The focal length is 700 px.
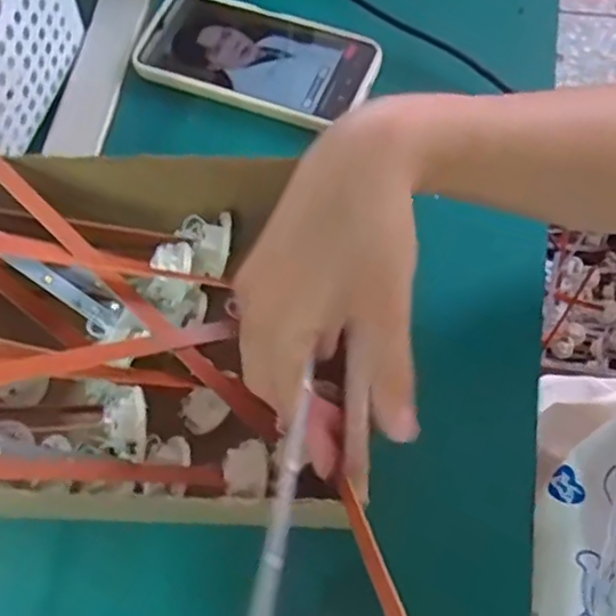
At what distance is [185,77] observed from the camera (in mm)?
481

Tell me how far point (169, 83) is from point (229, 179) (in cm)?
15.5

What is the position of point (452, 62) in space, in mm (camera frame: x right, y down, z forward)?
(98, -167, 474)

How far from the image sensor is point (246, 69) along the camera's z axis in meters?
0.486

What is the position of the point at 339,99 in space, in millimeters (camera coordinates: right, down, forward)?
(21, -140, 470)

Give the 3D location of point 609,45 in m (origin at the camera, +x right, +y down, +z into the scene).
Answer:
(0.618, -0.538, 1.418)

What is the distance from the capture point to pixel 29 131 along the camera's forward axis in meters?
0.486

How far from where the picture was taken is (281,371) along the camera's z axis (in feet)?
0.878

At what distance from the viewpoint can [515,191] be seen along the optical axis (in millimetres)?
294

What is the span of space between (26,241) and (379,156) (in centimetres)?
19.6

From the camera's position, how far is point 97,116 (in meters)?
0.498

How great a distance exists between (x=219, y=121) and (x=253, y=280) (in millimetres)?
259

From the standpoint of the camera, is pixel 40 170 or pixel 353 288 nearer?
pixel 353 288

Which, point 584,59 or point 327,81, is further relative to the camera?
point 584,59

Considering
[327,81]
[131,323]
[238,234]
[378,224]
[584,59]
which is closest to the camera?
[378,224]

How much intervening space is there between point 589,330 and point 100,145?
84.8 cm

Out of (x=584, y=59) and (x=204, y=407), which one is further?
(x=584, y=59)

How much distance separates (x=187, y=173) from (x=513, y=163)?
0.177 metres

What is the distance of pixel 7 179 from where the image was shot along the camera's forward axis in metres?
0.361

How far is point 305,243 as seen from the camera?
0.261 m

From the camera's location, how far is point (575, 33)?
4.663 feet

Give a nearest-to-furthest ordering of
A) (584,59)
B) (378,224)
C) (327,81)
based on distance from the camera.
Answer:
(378,224), (327,81), (584,59)

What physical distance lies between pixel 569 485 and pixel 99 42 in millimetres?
435
